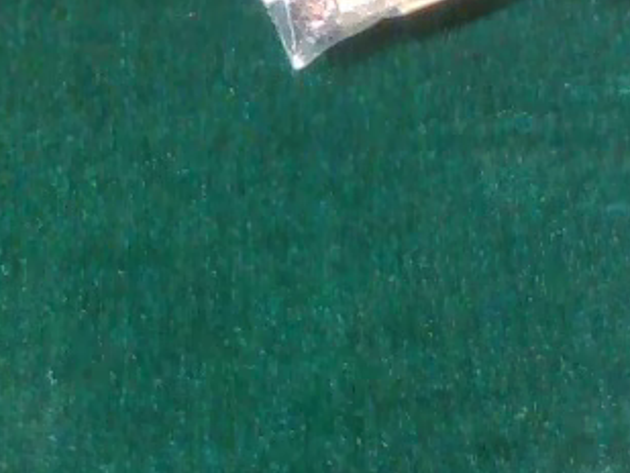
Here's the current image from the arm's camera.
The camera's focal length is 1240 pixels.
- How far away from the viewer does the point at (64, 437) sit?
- Roughly 38.0cm.
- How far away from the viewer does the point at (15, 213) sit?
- Roughly 42.7cm.
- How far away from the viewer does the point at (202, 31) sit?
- Roughly 47.7cm.
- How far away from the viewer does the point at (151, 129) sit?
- Roughly 45.0cm.
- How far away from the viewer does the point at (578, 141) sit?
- Roughly 45.7cm.
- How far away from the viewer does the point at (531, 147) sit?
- Roughly 45.4cm.
